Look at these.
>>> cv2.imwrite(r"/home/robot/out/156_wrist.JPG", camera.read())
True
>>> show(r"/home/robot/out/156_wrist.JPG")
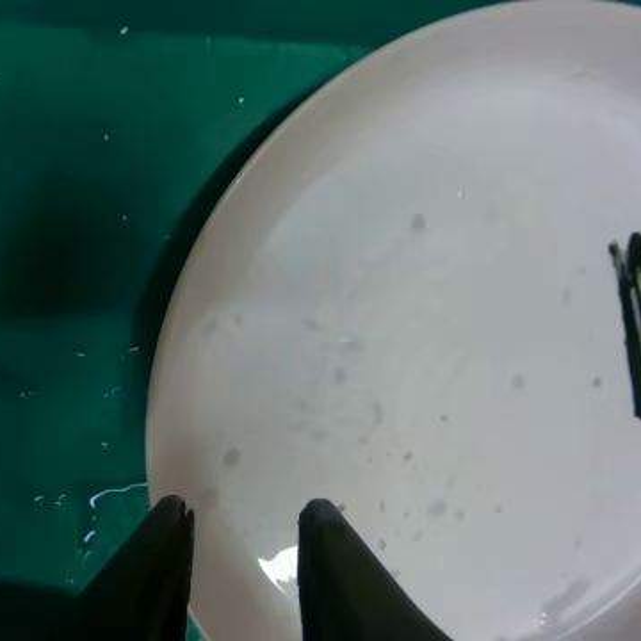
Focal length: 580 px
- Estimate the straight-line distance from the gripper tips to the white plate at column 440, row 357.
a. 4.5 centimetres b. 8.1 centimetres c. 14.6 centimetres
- b
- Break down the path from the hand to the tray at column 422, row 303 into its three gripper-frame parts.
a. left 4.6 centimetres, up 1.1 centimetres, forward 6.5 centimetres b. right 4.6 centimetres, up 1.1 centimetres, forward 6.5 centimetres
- b
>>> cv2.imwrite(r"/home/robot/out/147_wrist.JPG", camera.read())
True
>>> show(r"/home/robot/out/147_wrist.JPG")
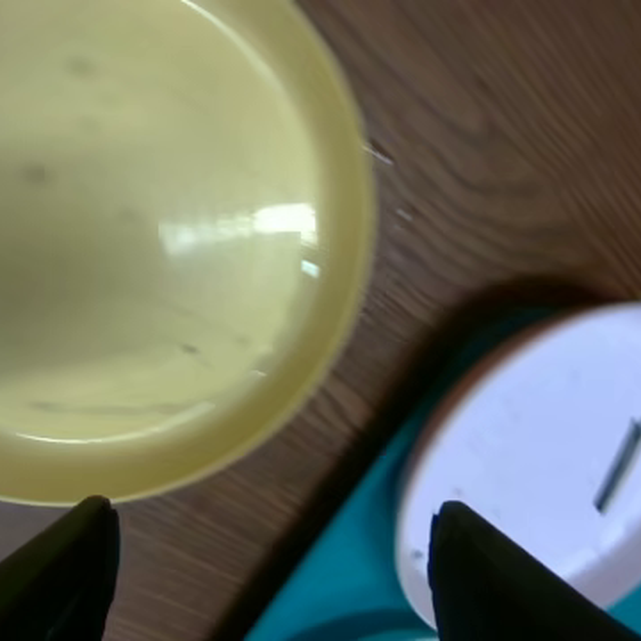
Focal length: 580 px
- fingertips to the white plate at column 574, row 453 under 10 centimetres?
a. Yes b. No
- b
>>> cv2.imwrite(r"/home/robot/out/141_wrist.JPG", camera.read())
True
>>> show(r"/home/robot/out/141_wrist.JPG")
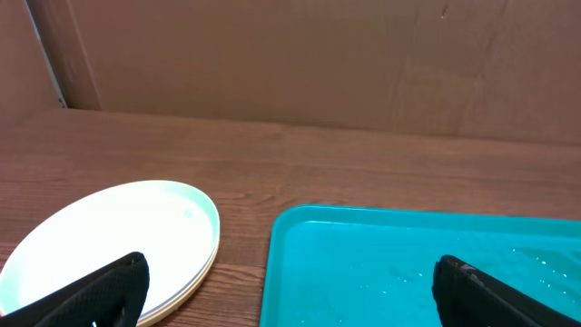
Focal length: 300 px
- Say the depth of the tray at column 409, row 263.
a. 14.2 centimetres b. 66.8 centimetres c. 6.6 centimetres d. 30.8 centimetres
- d
